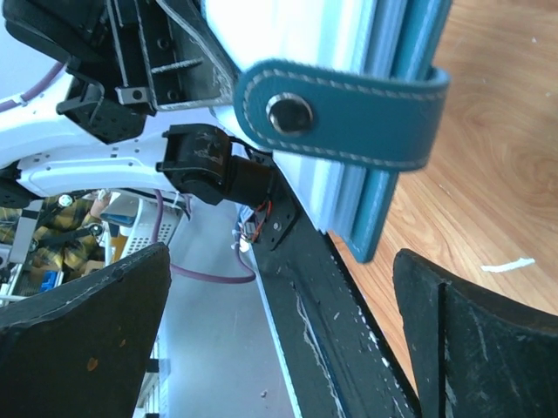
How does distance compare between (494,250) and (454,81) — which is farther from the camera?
(454,81)

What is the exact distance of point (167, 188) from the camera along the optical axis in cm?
48.7

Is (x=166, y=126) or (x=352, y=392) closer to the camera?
(x=352, y=392)

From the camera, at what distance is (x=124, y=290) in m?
0.110

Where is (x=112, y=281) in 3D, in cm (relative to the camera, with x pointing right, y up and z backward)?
(-4.5, -2.0, -10.4)

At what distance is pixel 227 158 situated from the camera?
48.0cm

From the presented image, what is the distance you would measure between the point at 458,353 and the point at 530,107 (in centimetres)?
22.7

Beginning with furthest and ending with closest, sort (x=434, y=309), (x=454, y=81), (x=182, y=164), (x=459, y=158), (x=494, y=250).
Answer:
(x=182, y=164) → (x=454, y=81) → (x=459, y=158) → (x=494, y=250) → (x=434, y=309)

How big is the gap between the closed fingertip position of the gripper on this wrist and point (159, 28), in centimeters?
15.7

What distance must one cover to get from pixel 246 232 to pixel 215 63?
1.253 ft

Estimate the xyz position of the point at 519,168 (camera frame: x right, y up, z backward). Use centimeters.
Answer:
(16.0, 2.7, -24.0)

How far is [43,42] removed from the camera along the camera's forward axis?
0.949ft

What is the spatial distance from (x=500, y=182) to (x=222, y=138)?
325mm

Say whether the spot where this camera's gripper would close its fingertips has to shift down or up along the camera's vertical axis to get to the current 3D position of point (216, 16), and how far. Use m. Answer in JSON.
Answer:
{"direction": "up", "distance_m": 0.114}

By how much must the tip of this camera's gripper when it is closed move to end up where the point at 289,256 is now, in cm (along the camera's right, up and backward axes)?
(1.2, -4.0, -30.1)

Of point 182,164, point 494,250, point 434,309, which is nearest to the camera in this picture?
point 434,309

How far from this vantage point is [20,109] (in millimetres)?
390

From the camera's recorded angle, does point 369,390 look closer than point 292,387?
Yes

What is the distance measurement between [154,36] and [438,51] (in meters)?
0.248

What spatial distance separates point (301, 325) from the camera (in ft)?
1.301

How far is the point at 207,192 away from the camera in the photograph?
1.548 ft

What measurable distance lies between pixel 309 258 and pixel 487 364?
0.345m

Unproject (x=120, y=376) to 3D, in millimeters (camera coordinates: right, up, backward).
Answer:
(-45, -48, -109)

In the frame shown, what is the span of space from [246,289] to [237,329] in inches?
2.17

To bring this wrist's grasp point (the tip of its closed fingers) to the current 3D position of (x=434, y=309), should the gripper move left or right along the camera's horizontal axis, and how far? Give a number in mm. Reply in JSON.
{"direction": "right", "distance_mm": 42}

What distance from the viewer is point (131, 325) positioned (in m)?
0.115

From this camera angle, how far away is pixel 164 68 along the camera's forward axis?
8.62 inches
